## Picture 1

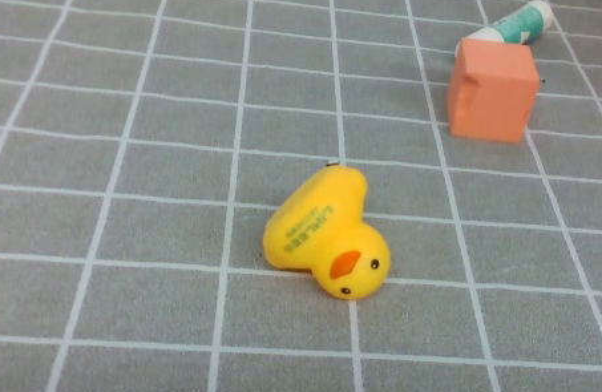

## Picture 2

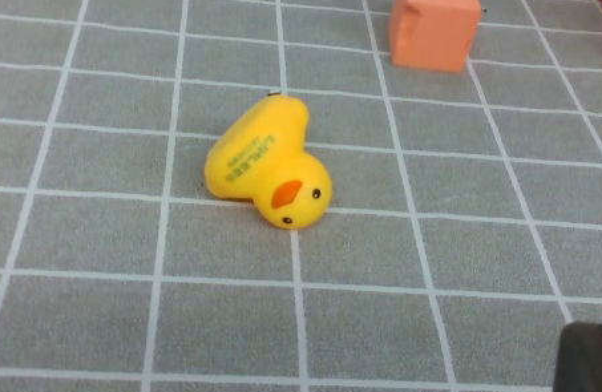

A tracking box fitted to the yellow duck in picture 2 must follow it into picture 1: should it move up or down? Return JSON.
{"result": "down"}

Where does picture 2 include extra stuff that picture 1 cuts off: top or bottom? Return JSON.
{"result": "bottom"}

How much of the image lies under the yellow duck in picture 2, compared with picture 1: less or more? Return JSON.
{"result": "more"}

